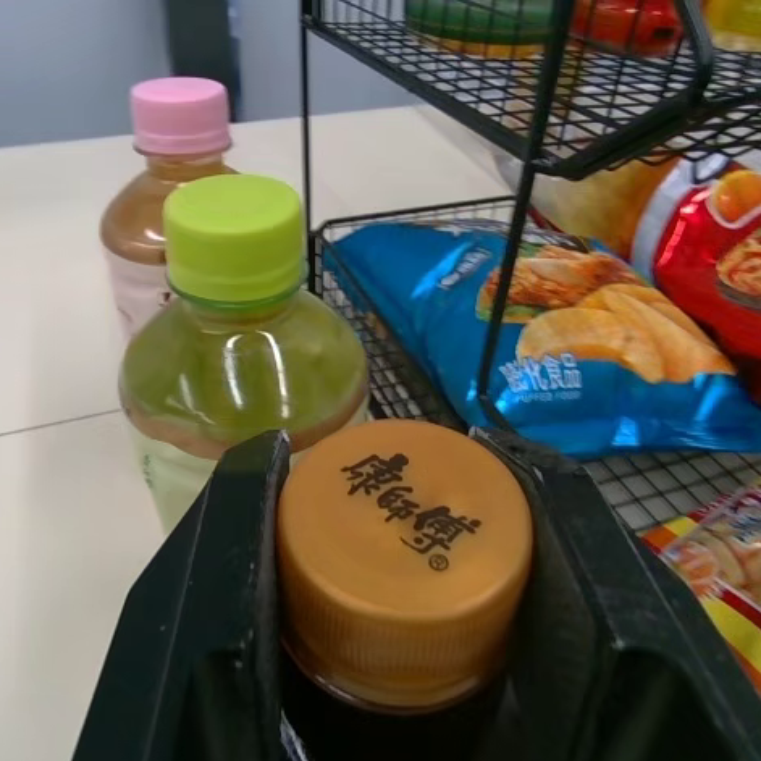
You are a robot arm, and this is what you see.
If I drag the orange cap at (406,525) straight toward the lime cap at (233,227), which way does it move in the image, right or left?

left

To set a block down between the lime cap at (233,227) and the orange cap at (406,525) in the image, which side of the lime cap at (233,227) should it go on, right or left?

right

